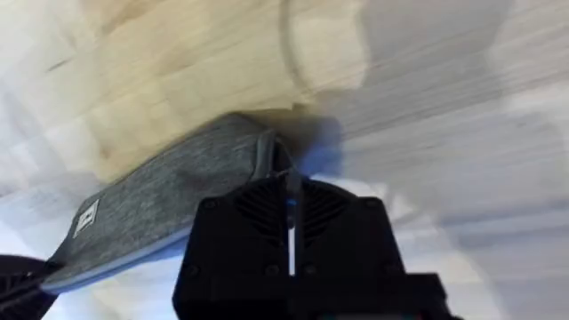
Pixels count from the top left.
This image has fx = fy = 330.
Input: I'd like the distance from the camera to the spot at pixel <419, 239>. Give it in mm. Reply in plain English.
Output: It's 261 mm away.
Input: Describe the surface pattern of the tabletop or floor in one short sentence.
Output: It has a pale, streaky wood-grain pattern.
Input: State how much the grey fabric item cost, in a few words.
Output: Can't tell from the photo.
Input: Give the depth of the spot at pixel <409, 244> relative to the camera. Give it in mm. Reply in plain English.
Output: Its depth is about 266 mm.
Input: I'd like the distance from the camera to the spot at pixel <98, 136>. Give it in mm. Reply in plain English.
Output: The spot at pixel <98, 136> sits about 302 mm away.
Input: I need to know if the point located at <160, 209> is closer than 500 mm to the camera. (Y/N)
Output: Y
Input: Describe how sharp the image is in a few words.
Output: Somewhat blurry and low in detail.
